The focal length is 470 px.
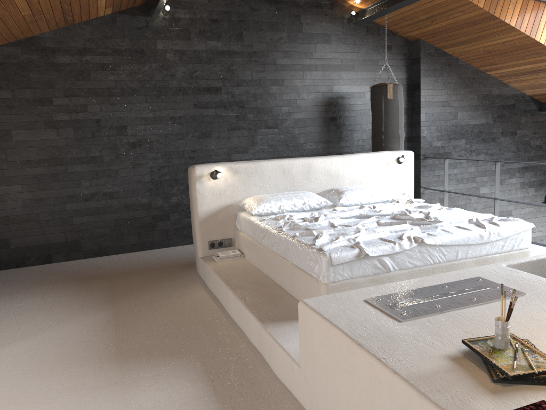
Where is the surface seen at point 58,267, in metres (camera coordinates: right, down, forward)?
(-2.43, 0.72, 5.36)

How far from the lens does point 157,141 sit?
584 centimetres

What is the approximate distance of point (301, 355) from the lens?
7.88 feet

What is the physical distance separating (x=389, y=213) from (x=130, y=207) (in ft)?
10.5

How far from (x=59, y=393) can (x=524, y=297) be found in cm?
253

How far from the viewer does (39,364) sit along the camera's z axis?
3.05 m

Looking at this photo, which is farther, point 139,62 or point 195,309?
point 139,62

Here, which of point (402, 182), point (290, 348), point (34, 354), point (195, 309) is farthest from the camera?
point (402, 182)

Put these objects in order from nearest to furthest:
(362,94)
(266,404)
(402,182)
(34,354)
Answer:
1. (266,404)
2. (34,354)
3. (402,182)
4. (362,94)

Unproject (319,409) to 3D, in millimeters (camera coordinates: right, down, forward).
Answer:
(222, 978, 2252)

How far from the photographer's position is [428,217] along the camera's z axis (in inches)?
156

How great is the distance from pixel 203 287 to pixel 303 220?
1158 millimetres

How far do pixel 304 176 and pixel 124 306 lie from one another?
2.22 metres

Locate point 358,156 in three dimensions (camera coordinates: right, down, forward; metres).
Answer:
(0.95, -0.52, 5.24)

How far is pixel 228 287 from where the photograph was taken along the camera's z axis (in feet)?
12.3

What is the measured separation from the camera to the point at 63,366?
119 inches

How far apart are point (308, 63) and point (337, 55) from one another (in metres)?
0.47

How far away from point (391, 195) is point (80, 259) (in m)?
3.70

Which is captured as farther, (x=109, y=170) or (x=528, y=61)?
(x=528, y=61)

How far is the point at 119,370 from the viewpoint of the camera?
2923 mm

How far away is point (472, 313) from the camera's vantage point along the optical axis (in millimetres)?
2089

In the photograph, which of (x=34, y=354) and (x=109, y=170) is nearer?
(x=34, y=354)

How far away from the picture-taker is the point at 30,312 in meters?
4.01
